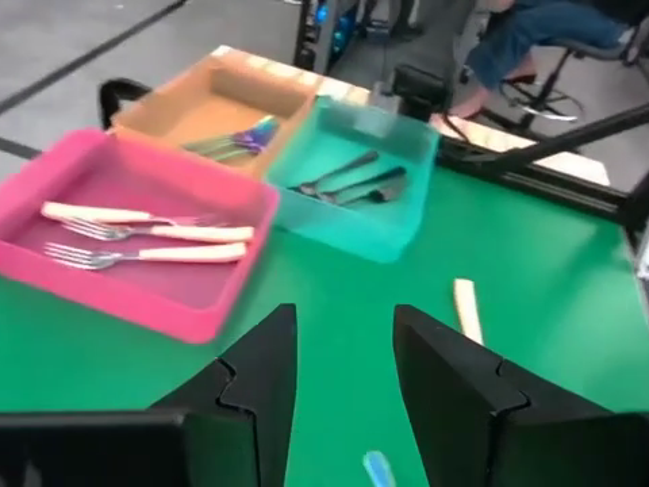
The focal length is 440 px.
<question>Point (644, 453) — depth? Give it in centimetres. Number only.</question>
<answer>3.8</answer>
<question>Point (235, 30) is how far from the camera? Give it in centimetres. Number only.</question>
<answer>297.3</answer>
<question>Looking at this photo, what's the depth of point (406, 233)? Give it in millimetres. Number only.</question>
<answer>486</answer>
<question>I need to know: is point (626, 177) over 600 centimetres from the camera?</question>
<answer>no</answer>
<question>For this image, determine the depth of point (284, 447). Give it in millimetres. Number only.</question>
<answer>86</answer>
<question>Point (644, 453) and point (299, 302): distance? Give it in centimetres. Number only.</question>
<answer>43.6</answer>
